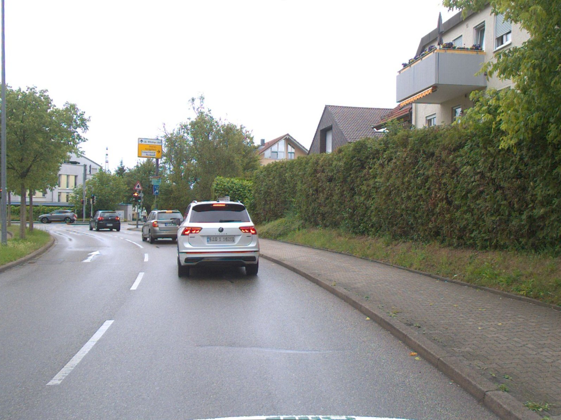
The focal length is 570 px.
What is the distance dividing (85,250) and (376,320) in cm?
1591

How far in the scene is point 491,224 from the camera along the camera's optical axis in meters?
10.6

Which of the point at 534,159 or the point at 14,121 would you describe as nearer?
the point at 534,159

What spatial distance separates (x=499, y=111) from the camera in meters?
10.6

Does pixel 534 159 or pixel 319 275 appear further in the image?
pixel 319 275

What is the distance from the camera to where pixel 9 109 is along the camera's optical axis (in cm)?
2076

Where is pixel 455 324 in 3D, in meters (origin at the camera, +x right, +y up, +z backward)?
(2.12, -1.33, -6.88)

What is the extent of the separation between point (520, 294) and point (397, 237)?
22.0 ft

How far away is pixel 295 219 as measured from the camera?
2526 cm

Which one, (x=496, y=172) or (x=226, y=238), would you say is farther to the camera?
(x=226, y=238)

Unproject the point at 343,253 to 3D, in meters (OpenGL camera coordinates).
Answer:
(1.87, -1.24, -16.96)

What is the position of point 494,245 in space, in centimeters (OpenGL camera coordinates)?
(410, -65, -1087)

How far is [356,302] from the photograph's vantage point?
8944 millimetres

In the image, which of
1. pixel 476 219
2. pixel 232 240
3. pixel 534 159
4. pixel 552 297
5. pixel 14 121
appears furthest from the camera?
pixel 14 121

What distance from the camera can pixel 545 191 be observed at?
29.2ft

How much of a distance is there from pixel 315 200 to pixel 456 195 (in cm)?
1065

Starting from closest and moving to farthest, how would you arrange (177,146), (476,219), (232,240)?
(476,219) < (232,240) < (177,146)

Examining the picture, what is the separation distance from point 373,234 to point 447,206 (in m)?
4.96

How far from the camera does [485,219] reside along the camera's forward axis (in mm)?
10846

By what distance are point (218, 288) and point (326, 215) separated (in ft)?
35.7

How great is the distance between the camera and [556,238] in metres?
9.06

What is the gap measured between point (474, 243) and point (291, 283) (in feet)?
12.4

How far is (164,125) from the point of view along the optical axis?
51006mm
